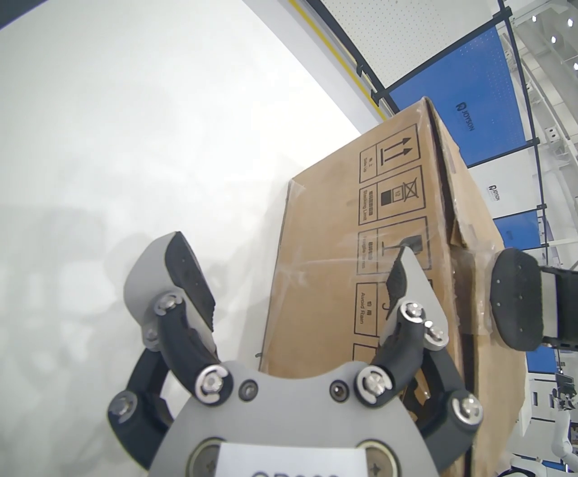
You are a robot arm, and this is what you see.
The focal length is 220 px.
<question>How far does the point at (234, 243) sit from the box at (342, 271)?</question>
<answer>about 10.9 centimeters</answer>
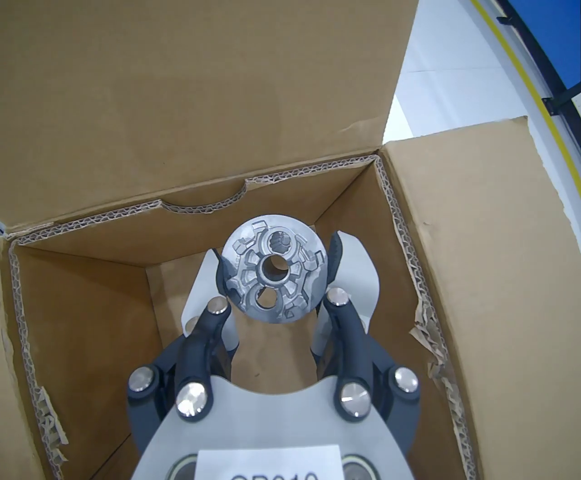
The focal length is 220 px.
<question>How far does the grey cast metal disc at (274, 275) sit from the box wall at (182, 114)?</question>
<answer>about 9.1 centimeters</answer>
